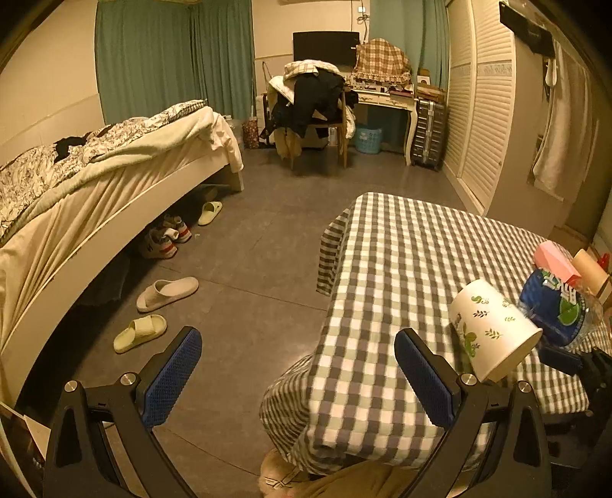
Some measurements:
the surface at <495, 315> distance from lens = 12.9 cm
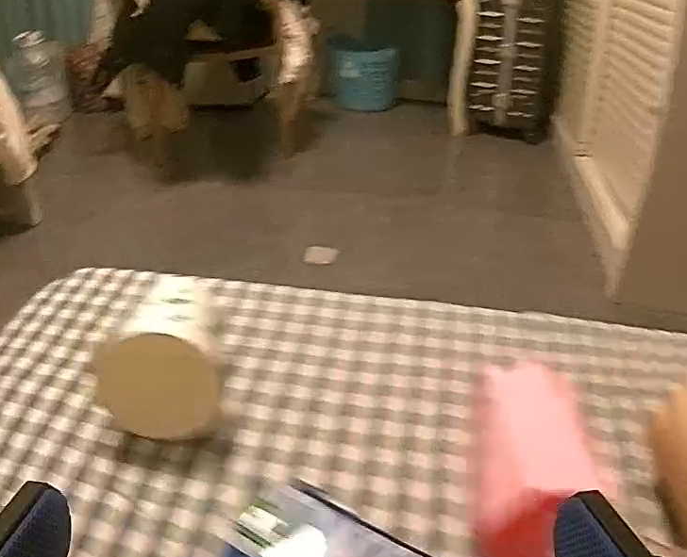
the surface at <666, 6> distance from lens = 114.7 cm
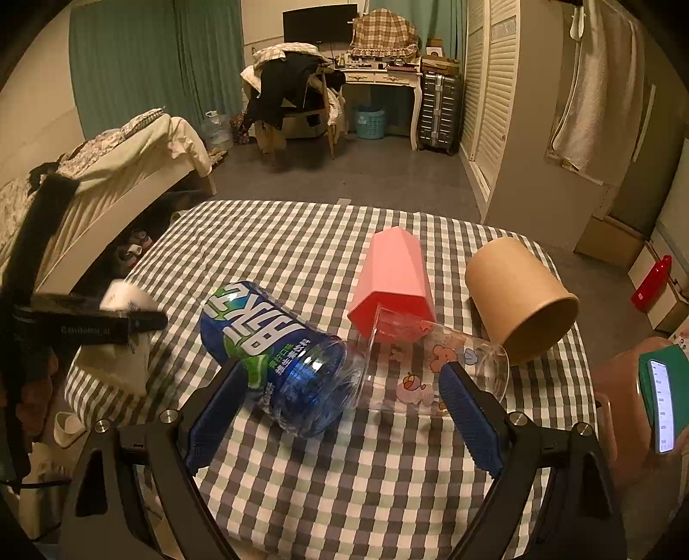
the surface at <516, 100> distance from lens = 68.5 cm
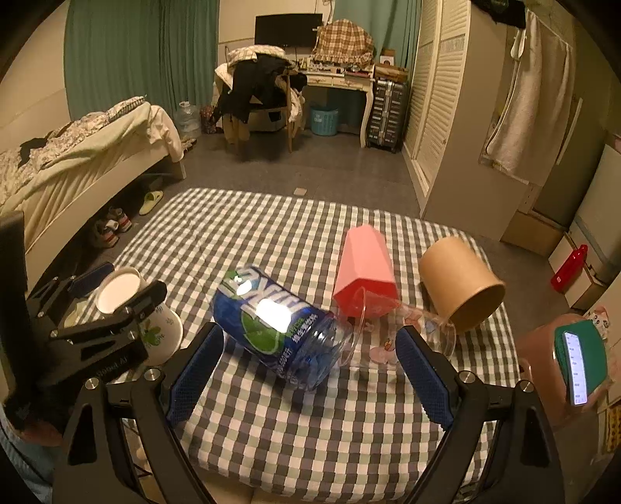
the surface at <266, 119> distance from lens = 204.1 cm
